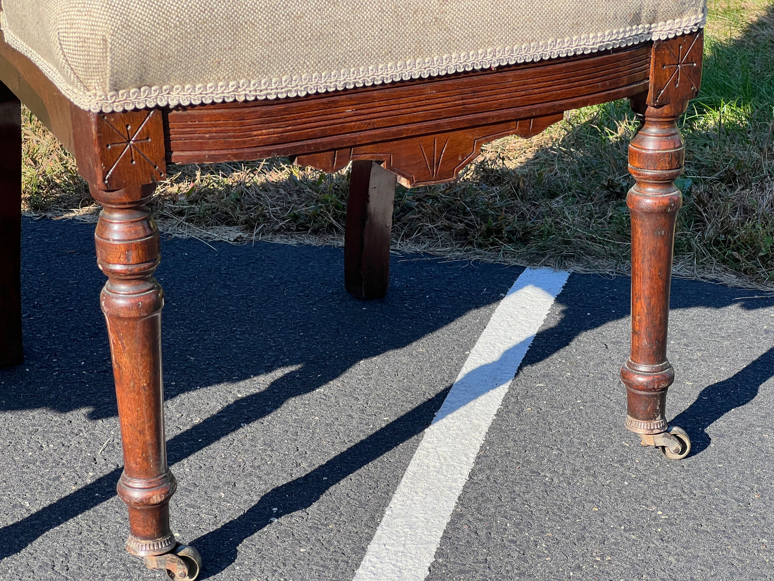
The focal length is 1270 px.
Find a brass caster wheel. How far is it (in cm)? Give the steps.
Pixel: (669, 442)
Endpoints: (640, 437), (690, 446)
Apparent span = sqrt((690 - 640)^2 + (446 - 437)^2) = 51 px
Physical span: about 4.6 cm
Distance = focal length * physical span / apparent span = 1270 * 4.6 / 51 = 114.5 cm
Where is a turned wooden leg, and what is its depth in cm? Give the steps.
Pixel: (655, 243)
Endpoints: (645, 444), (667, 41)
Apparent span = sqrt((667 - 645)^2 + (444 - 41)^2) = 404 px
Physical span: about 34.5 cm
Distance = focal length * physical span / apparent span = 1270 * 34.5 / 404 = 108.5 cm
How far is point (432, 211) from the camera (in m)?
1.714
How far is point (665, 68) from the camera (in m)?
1.049
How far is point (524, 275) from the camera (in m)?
1.566
